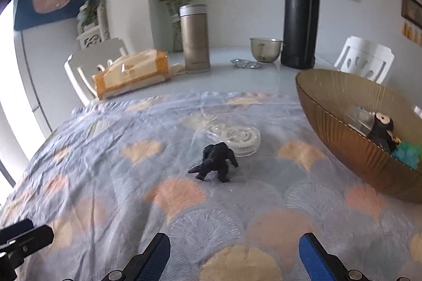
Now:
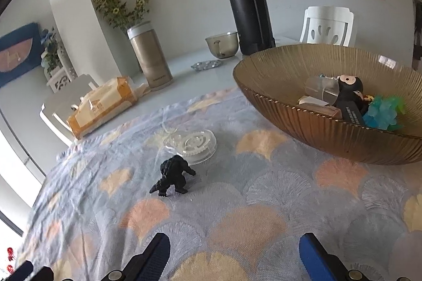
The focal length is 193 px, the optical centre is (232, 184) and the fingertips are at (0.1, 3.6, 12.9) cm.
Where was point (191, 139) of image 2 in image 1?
[236, 131]
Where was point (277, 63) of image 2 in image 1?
[324, 83]
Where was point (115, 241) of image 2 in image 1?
[137, 214]
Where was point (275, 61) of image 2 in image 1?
[323, 82]
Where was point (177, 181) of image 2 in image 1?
[222, 168]
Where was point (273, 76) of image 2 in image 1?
[319, 94]
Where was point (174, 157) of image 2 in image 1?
[221, 144]
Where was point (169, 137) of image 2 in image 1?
[211, 122]
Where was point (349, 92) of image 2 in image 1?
[382, 130]
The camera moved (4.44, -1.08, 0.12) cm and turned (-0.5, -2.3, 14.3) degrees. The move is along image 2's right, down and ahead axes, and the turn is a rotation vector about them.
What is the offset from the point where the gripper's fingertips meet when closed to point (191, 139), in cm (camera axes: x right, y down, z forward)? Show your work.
Same point in image 1: (236, 131)
Lens distortion: small
Corrected for the turn = (236, 131) rotated by (0.5, 2.3, -14.3) degrees = (230, 129)
Disparity in x = 230 - 191 = 39 px
Pixels from centre = 230 - 232 = -2 px
Depth = (focal length * move right - pixels from centre * move ahead) / disparity = (193 * 4.44 - (-2) * 0.12) / 39 = (856.92 - (-0.24)) / 39 = 857.16 / 39 = 22.0 cm
Right of the camera: about -4.9 cm
Down from the camera: about -5.3 cm
Offset = (right, down, depth) - fingertips = (-4.9, -5.3, 22.0) - (0.1, 3.6, 12.9) = (-5.0, -8.9, 9.1) cm
Would closing now pinch that exact spot? no
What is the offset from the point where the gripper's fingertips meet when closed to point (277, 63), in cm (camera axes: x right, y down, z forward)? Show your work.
Same point in image 1: (324, 83)
Lens distortion: too large to triangulate
Depth by eye: about 23.3 cm
Right of the camera: about 6.4 cm
Down from the camera: about -17.5 cm
Offset = (right, down, depth) - fingertips = (6.4, -17.5, 23.3) - (0.1, 3.6, 12.9) = (6.3, -21.1, 10.4) cm
Would closing now pinch that exact spot? no
